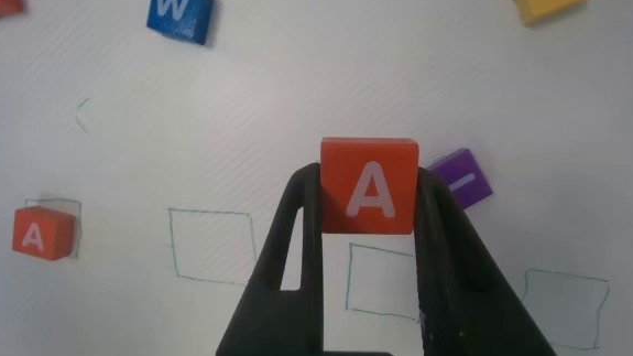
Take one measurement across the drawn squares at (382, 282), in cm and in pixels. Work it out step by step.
True size: about 4.5 cm
Edges: (379, 314), (387, 249)
Size in the image = sqrt((387 - 379)^2 + (314 - 249)^2) = 65 px
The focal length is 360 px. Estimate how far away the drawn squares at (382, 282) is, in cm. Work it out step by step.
Depth = focal length * true size / size in the image = 360 * 4.5 / 65 = 24.9 cm
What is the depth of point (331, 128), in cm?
22.0
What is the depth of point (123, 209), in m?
0.242
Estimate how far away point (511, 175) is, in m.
0.214
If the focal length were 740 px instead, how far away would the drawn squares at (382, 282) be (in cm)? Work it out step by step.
Depth = focal length * true size / size in the image = 740 * 4.5 / 65 = 51.2 cm
